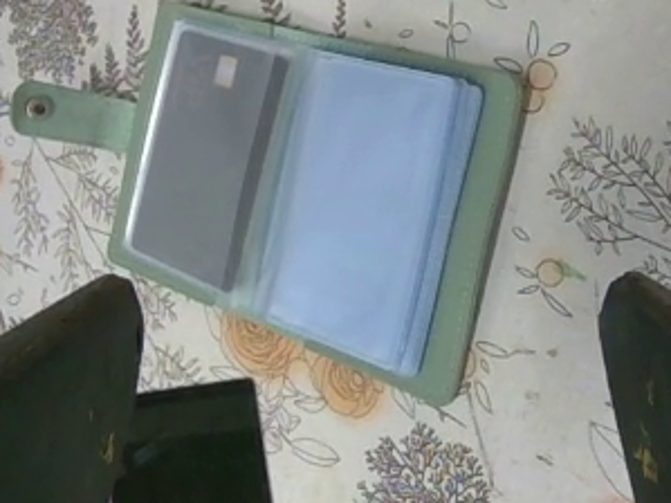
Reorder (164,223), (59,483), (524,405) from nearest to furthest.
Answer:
(59,483), (524,405), (164,223)

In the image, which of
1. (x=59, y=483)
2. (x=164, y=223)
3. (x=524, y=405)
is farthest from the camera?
(x=164, y=223)

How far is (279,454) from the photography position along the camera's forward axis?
1.146 ft

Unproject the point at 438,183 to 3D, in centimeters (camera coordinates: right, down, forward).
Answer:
(3.2, -2.1, 29.6)

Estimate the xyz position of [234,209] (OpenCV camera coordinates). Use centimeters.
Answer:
(-3.5, -1.5, 34.6)

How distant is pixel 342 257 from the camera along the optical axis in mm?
318

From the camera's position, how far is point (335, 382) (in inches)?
13.15

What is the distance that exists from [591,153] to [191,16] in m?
0.165

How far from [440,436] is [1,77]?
0.875 feet

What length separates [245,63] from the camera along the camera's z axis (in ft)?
1.125

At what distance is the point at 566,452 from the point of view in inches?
11.20

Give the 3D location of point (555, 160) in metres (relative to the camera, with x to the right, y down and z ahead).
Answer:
(0.065, -0.027, 0.283)

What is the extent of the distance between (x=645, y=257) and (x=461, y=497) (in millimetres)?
96

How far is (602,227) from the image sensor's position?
27.5 centimetres

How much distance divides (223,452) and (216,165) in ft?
0.345

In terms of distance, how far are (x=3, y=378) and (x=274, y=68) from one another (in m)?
0.245

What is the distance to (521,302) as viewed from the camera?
0.956 ft

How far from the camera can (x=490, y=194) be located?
290 millimetres

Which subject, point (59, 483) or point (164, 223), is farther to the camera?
point (164, 223)

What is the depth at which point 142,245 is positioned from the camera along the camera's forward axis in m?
0.376

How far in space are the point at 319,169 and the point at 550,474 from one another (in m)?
0.120
